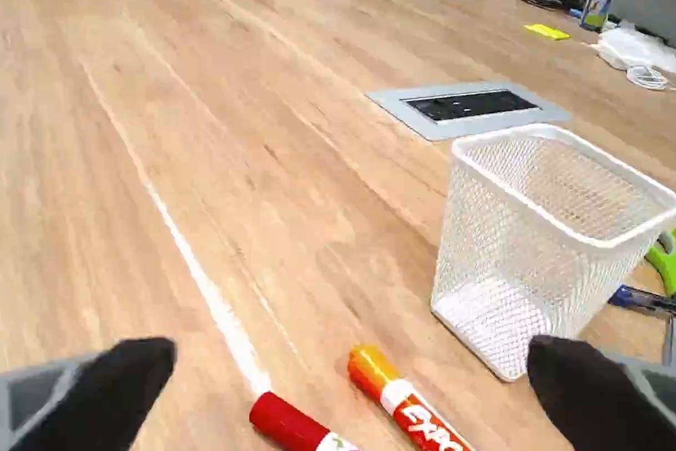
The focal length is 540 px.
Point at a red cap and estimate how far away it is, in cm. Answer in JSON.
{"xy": [278, 417], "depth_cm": 23.5}
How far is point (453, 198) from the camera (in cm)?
28.3
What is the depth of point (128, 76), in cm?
54.0
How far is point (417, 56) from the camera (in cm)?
76.1
